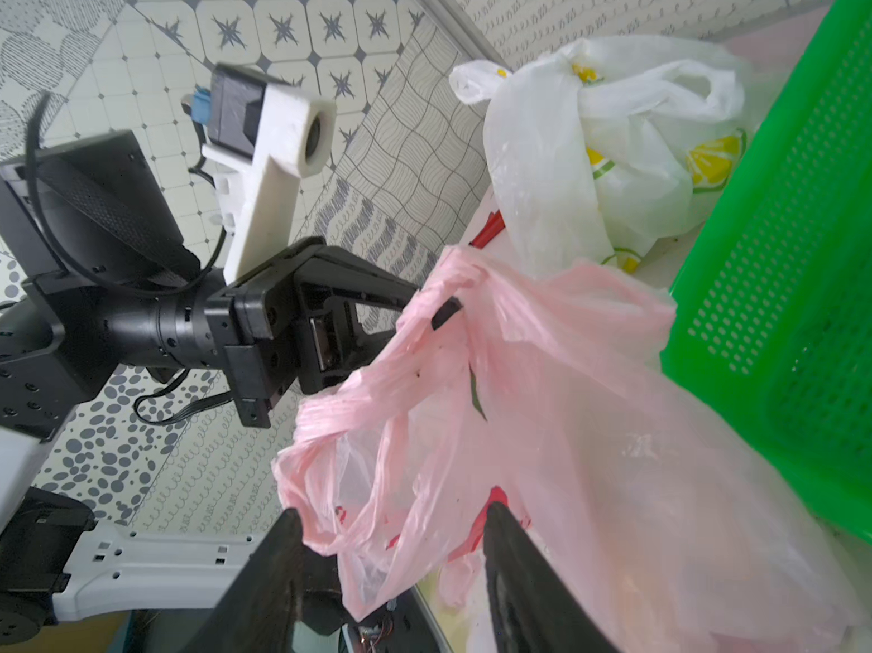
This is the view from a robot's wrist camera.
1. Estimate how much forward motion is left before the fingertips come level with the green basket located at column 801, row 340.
Approximately 17.1 cm.
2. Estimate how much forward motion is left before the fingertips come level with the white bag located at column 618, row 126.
Approximately 29.1 cm.
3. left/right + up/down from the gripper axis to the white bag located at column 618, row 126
To line the gripper up with the white bag located at column 618, row 126 in its own frame, it should move 19.4 cm to the right and 7.6 cm up.
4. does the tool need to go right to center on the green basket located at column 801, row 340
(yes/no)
Yes
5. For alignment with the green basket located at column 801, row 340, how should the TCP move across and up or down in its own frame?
You'd move 29.4 cm to the right and 5.0 cm down.
